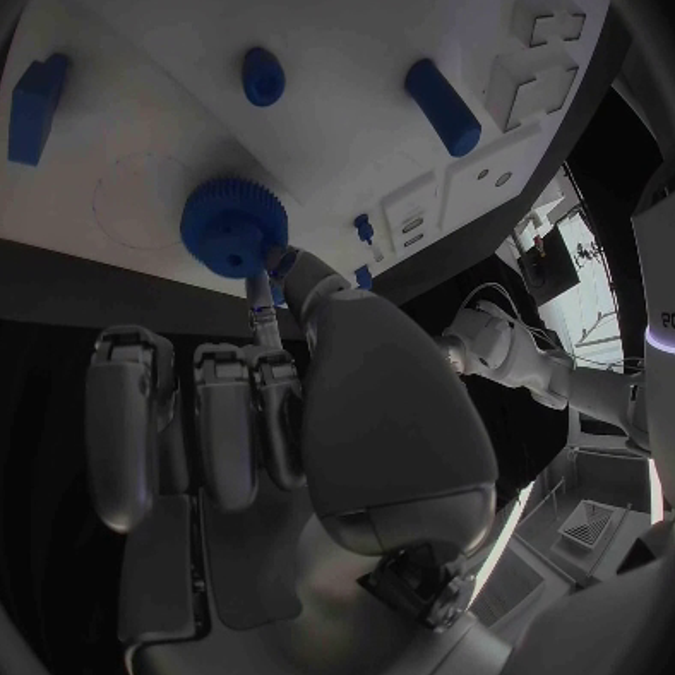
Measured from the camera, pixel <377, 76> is 73 mm away.
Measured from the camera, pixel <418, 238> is 267 mm away.
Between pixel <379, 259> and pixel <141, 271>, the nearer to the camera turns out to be pixel <141, 271>.
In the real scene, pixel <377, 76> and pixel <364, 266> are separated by 225 mm, point to point.
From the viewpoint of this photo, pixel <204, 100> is 55 mm away.
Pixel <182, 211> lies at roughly 104 mm from the camera.
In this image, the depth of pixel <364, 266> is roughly 298 mm.
